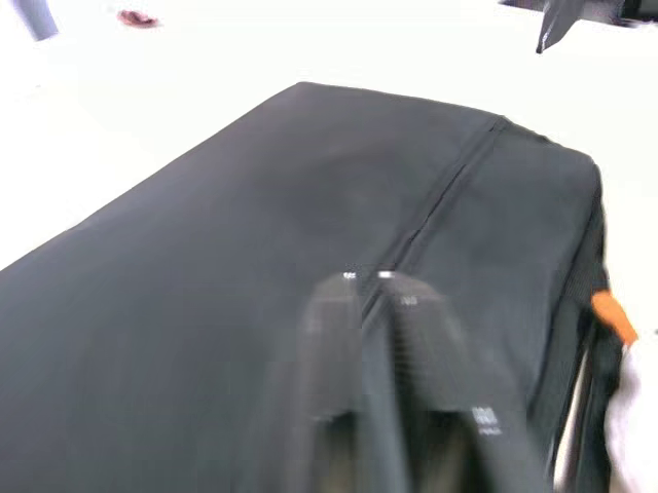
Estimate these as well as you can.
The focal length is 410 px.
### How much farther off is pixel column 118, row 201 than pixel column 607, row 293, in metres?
0.041

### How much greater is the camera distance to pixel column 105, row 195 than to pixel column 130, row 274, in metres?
0.101

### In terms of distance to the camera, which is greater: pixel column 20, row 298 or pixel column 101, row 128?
pixel column 101, row 128

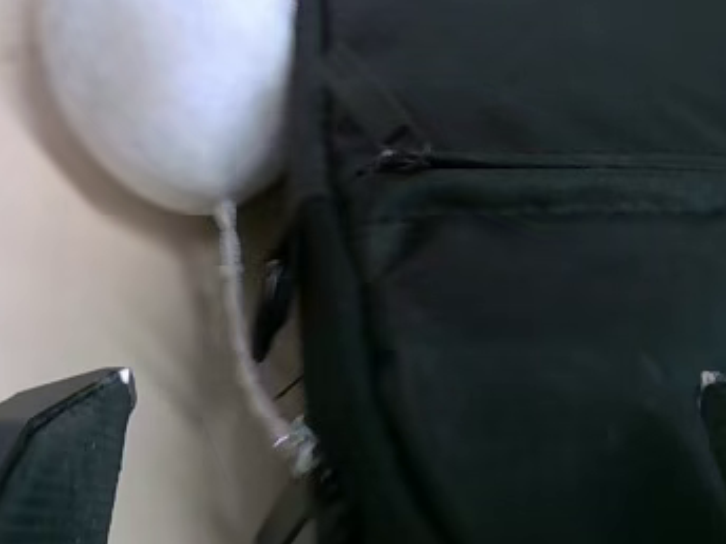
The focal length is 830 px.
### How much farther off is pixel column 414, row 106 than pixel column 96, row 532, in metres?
0.085

